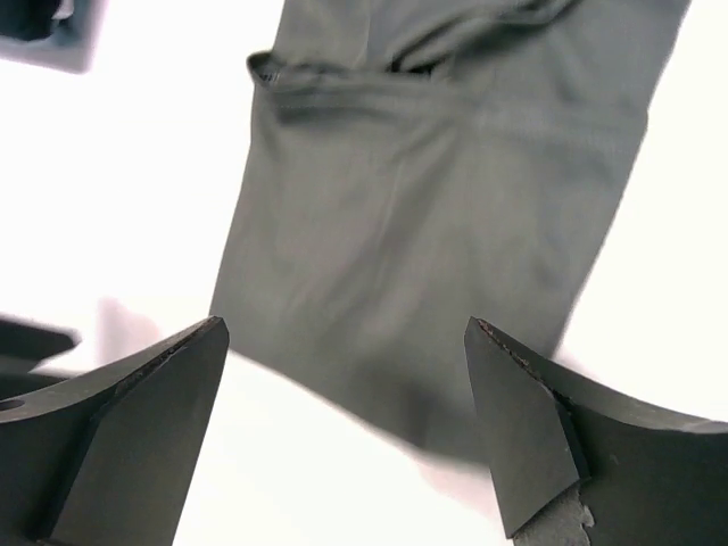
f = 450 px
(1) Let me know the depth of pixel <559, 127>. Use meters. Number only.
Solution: 0.217
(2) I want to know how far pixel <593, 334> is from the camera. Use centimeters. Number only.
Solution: 21.1
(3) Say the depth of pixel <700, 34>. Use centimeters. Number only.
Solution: 19.2
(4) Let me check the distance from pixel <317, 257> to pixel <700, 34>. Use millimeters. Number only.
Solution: 216
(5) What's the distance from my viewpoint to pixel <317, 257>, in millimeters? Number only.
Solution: 278
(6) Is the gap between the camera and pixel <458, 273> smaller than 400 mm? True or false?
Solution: True.
